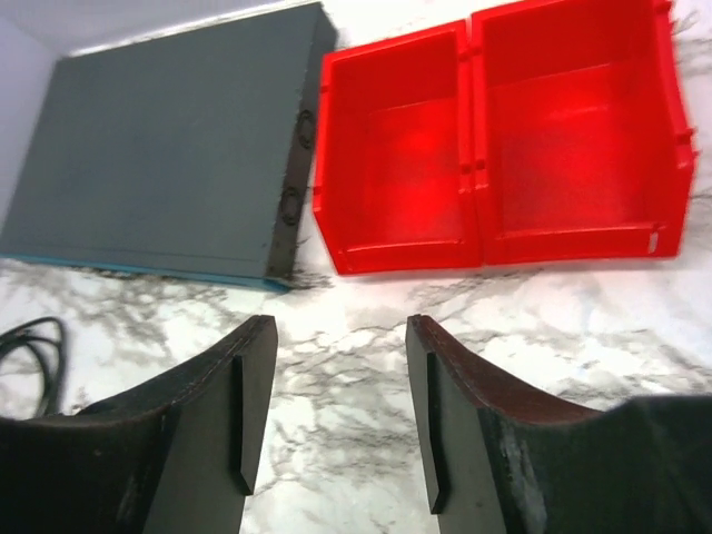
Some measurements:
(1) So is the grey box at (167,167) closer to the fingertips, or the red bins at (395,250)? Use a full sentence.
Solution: In the comparison of the grey box at (167,167) and the red bins at (395,250), the gripper's nearest is the red bins.
